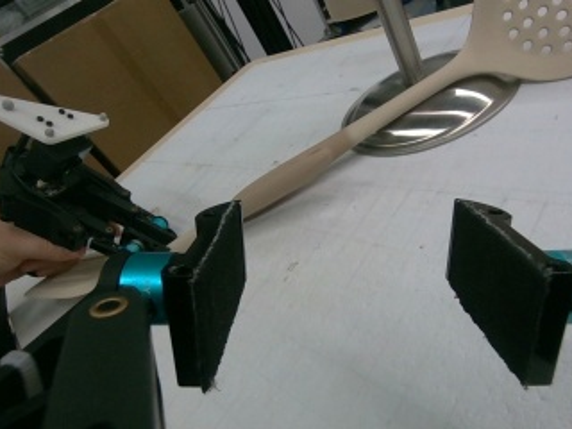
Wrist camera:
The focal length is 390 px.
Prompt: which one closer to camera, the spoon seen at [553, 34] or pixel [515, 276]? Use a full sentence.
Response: In this photo, of the spoon seen at [553, 34] and pixel [515, 276], the one closer to the camera is pixel [515, 276].

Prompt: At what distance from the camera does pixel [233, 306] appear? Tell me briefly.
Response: The distance from the camera to pixel [233, 306] is 9.3 cm.

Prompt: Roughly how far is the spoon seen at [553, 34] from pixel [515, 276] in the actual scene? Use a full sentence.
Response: Measured in 3D, the distance from the spoon seen at [553, 34] to pixel [515, 276] is 25.4 cm.

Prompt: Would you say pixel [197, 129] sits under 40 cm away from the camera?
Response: nope

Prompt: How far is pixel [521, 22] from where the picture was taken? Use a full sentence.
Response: From the viewpoint of this photo, pixel [521, 22] is 25.6 cm away.

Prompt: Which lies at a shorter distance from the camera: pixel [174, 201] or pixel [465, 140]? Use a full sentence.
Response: Between pixel [174, 201] and pixel [465, 140], the one closer to the camera is pixel [465, 140].

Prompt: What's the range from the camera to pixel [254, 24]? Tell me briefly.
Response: Along the camera's viewing axis, pixel [254, 24] is 146.4 cm out.

